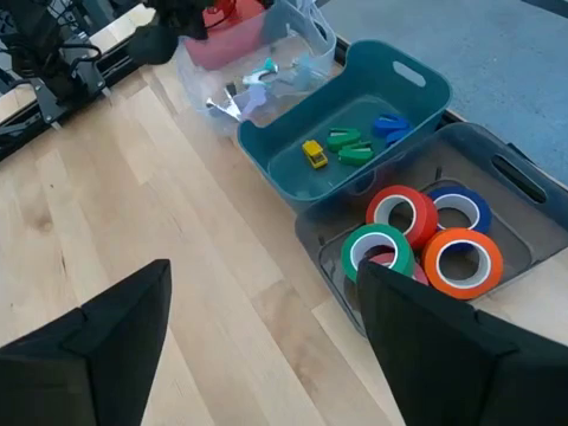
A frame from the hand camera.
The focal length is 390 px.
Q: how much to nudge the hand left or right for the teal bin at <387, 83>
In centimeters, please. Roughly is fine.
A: I'd say 18 centimeters to the right.
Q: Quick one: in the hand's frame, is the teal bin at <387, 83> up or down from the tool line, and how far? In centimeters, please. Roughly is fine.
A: Go 4 centimeters up.
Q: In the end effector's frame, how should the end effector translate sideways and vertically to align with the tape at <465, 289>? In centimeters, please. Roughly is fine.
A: The gripper should go 19 centimeters to the right and 12 centimeters down.
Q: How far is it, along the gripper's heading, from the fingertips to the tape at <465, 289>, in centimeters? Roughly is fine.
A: Approx. 19 centimeters.
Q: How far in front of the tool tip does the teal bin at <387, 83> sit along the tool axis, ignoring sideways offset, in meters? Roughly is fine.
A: Close to 0.39 meters.
